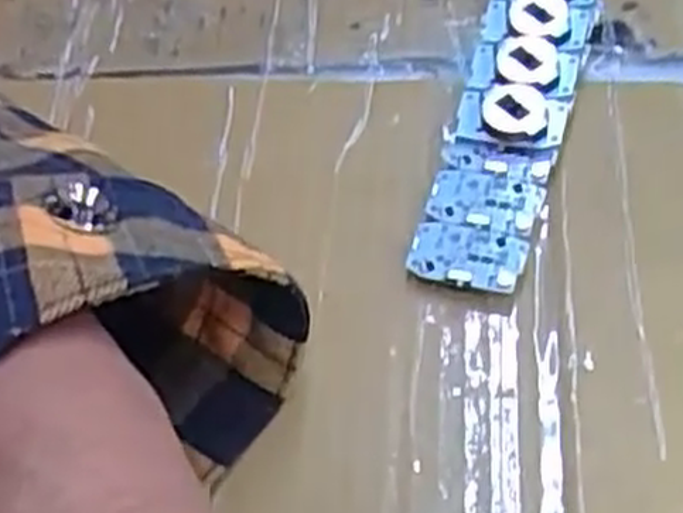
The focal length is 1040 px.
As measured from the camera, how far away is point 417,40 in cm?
32.3

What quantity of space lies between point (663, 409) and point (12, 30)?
0.750 ft

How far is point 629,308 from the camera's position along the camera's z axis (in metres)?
0.26

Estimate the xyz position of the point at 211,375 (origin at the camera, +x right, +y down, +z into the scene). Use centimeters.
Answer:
(-3.2, 3.0, 25.9)

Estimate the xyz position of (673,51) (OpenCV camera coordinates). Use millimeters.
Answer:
(98, -59, 308)

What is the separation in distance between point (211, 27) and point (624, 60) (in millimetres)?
126

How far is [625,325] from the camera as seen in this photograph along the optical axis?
256mm

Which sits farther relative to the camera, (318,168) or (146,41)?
(146,41)

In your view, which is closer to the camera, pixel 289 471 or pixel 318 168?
pixel 289 471

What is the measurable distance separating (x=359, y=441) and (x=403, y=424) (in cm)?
1.2

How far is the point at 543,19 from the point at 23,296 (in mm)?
182

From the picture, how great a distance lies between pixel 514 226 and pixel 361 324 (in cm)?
4.7

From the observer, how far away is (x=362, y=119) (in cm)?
30.8

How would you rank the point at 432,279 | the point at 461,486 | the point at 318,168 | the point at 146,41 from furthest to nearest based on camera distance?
1. the point at 146,41
2. the point at 318,168
3. the point at 432,279
4. the point at 461,486

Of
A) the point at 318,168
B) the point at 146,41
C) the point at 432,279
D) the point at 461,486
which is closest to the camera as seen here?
the point at 461,486

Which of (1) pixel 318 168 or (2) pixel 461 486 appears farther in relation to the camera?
(1) pixel 318 168

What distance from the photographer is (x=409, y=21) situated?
327 millimetres

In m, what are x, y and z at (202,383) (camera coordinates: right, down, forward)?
(-0.034, 0.032, 0.259)

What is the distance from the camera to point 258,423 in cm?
25.2

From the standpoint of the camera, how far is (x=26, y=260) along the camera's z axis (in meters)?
0.19

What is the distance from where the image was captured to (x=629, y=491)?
231 millimetres

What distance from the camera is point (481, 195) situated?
0.28m

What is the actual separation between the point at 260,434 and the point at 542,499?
70 mm
